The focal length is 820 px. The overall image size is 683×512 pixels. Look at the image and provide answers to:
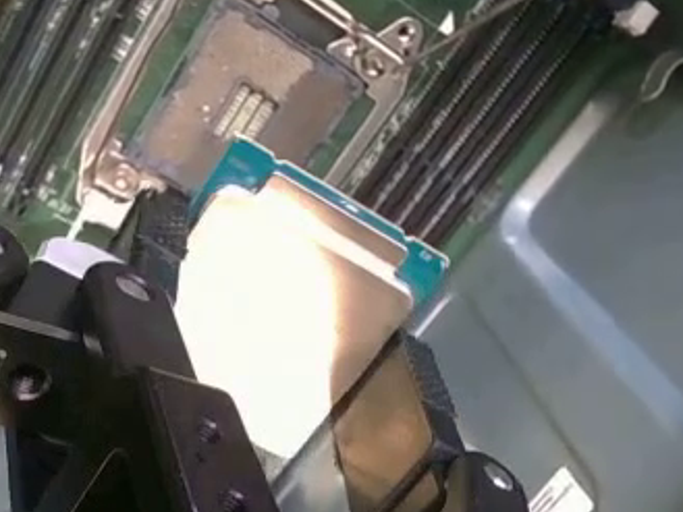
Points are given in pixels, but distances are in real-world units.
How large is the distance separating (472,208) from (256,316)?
0.504 feet

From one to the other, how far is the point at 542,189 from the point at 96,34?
0.15 m

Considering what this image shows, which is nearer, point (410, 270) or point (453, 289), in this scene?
point (410, 270)

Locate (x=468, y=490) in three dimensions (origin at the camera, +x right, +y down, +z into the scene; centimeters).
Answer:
(1.8, 3.4, 11.8)

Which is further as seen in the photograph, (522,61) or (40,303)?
(522,61)

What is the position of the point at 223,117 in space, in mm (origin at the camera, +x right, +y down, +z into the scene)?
(-36, -42, 253)

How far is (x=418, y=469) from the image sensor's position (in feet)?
0.42

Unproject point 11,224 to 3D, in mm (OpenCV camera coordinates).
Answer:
(-106, -10, 257)

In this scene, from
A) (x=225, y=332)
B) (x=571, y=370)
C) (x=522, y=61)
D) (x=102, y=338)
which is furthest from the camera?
(x=522, y=61)

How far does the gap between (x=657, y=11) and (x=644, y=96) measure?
0.02 meters

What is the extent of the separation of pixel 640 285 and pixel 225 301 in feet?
0.42

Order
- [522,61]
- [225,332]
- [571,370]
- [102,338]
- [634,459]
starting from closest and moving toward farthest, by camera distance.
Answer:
[102,338] → [225,332] → [634,459] → [571,370] → [522,61]

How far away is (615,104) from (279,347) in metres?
0.17

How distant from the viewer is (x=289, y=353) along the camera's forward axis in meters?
0.15

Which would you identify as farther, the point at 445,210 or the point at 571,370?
the point at 445,210

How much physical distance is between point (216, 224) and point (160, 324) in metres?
0.03

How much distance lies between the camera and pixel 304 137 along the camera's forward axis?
0.859 ft

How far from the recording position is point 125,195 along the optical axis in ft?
0.84

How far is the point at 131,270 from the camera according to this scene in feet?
0.38

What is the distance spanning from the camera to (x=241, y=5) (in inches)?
9.52

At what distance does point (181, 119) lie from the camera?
25.1 cm

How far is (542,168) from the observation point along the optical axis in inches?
11.10

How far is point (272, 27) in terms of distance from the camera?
0.25 meters
